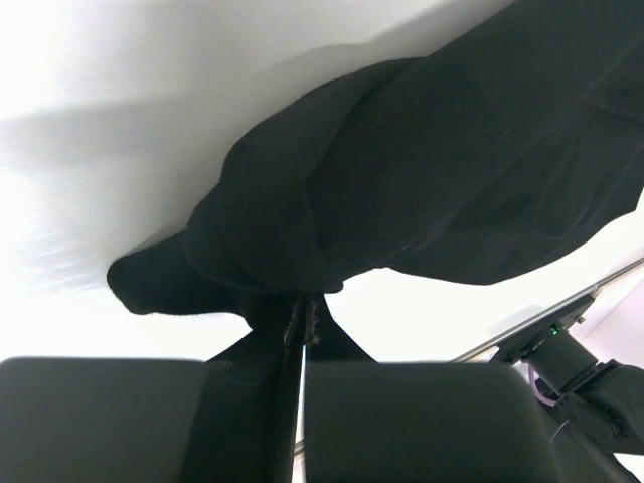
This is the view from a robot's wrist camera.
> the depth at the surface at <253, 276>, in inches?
About 4.6 in
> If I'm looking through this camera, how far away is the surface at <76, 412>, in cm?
About 3.1 cm
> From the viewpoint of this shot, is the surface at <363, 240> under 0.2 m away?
Yes
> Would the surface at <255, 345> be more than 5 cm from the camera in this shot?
Yes
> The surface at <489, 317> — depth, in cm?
About 36.4 cm
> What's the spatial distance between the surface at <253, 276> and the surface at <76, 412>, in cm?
About 8.5 cm
